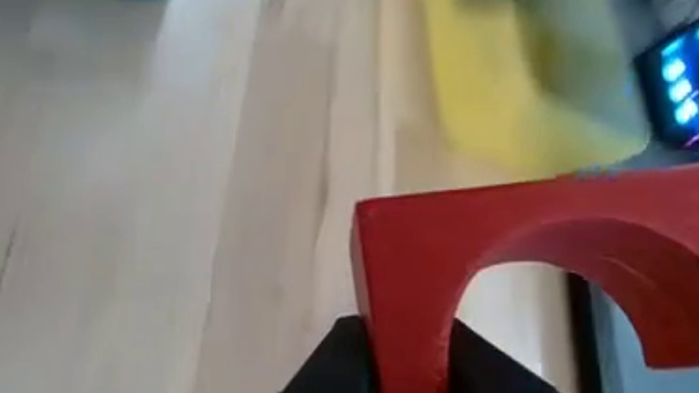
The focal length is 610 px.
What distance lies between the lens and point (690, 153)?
120.20 inches

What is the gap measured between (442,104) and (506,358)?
0.31 m

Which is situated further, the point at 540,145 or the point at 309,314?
the point at 540,145

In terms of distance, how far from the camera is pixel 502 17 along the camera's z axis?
356mm

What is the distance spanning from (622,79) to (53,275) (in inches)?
14.97

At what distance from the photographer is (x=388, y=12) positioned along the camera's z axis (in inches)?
15.79

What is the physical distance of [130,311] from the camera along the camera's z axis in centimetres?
22.1

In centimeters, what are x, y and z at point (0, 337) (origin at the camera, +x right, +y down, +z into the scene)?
(-11.3, 4.6, 19.1)

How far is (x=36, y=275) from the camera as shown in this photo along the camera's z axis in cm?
20.6

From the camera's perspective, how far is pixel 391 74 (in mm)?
377

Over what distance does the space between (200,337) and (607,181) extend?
0.18 m

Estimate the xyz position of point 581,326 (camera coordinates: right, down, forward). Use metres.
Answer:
(0.145, 0.082, 0.383)

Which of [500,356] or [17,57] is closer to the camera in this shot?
[500,356]

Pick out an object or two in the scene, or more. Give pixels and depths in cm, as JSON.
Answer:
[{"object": "red arch block", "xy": [568, 260], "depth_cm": 10.6}]

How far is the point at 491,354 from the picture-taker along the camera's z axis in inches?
3.39

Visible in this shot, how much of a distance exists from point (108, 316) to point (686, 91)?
3.31 meters

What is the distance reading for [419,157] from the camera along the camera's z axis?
36.3cm

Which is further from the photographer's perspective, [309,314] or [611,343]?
[611,343]
